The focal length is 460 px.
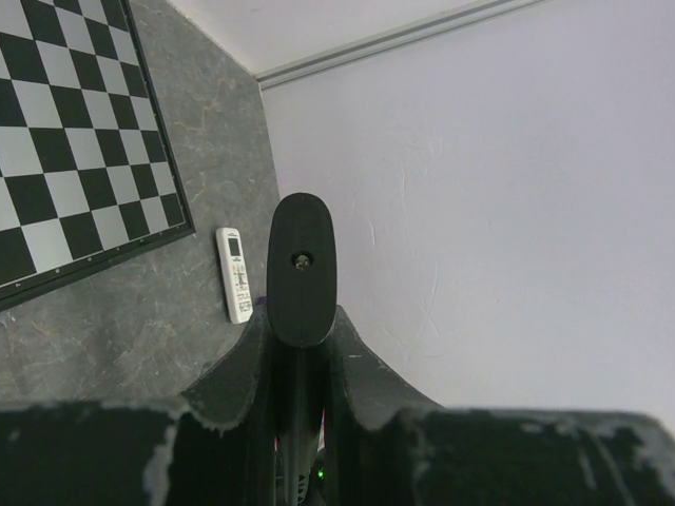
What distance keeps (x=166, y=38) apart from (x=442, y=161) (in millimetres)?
527

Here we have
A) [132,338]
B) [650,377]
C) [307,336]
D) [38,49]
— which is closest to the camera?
[307,336]

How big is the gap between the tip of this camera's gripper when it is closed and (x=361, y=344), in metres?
0.045

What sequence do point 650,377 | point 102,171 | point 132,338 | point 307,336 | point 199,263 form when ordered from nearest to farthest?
point 307,336 < point 102,171 < point 132,338 < point 199,263 < point 650,377

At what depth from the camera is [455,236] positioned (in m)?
0.874

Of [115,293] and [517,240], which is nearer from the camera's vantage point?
[115,293]

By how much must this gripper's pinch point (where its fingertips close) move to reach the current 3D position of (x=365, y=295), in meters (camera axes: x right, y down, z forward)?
(0.066, 0.066, 0.762)

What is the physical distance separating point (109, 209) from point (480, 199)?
66.5cm

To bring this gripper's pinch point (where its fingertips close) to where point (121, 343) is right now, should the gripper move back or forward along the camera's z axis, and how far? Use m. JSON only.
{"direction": "forward", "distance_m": 0.261}

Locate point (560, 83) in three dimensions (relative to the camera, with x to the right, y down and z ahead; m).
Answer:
(0.394, -0.300, 0.831)

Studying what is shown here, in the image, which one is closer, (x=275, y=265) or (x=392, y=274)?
(x=275, y=265)

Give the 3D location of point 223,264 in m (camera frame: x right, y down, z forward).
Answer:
(-0.154, 0.015, 0.604)

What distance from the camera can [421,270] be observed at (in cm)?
88.8

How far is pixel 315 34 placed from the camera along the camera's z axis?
0.834m

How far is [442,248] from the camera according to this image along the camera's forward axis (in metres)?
0.879

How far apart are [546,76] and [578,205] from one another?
237 millimetres

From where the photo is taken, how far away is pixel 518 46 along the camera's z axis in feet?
2.777

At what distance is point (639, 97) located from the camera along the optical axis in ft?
2.630

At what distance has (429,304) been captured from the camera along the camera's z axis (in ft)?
2.902

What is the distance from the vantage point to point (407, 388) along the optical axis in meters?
0.079

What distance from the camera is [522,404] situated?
848 millimetres

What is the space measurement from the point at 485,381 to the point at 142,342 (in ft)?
2.126

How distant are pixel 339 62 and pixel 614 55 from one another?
486 mm

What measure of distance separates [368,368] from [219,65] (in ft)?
2.480

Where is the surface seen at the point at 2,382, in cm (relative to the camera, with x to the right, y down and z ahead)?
(-22.9, 8.9, 29.4)

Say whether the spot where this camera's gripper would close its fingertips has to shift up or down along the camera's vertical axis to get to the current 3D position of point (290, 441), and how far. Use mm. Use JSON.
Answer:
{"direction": "down", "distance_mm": 27}
